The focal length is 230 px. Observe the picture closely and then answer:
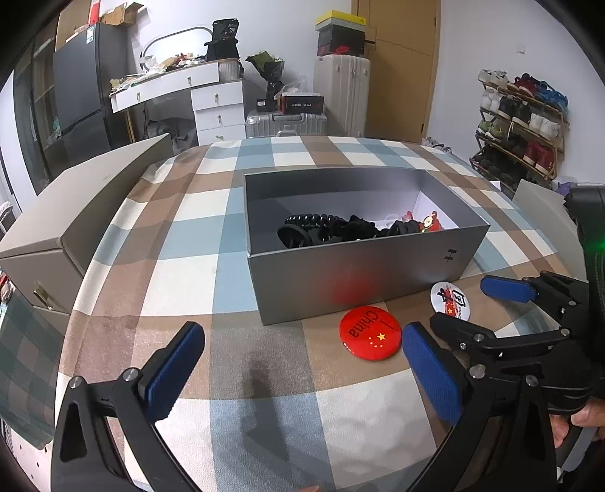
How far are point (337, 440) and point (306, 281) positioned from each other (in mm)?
94

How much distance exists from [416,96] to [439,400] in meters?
2.468

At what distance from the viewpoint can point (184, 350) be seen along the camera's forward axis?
3.31 inches

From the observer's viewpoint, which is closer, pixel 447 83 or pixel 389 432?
pixel 389 432

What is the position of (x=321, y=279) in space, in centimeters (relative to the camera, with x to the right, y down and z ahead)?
(1.1, 1.2, 13.1)

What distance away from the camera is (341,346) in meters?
0.143

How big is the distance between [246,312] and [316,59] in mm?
1903

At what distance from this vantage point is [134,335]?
13.5 cm

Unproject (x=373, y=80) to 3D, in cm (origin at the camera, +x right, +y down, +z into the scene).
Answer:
(60.7, -155.0, 151.6)

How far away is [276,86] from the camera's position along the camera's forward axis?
4.446ft

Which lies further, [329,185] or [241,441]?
[329,185]

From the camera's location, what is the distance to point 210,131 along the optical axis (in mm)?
1308

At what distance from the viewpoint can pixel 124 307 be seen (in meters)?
0.151

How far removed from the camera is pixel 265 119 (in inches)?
44.15

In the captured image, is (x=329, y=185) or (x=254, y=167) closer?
(x=329, y=185)

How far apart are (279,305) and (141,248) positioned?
174mm

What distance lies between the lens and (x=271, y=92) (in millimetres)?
1393
